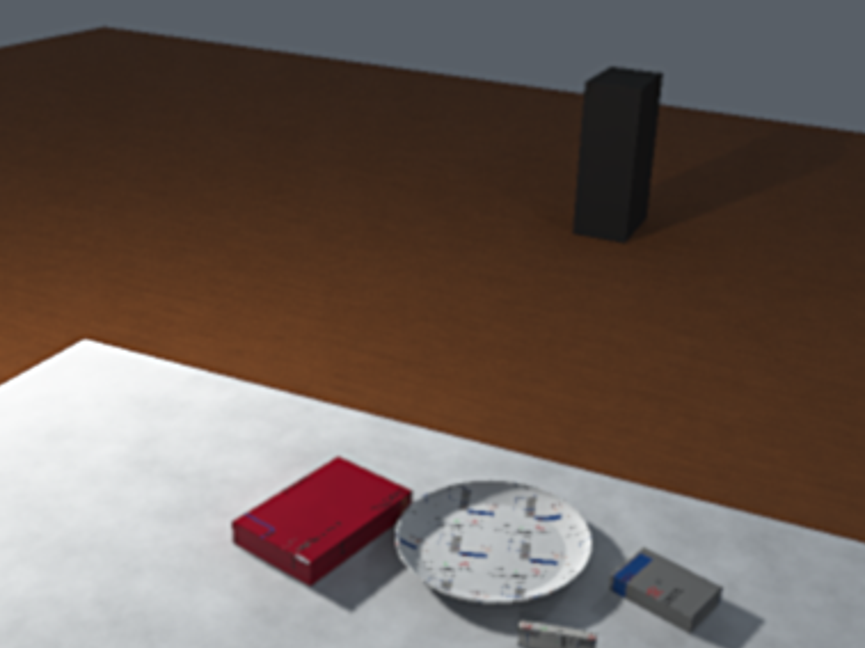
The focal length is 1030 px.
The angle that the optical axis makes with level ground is 26 deg.
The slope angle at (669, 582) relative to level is 0 deg.
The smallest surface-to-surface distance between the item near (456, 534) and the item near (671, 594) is 2.5 cm.
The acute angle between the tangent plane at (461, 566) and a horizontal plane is 0 deg.
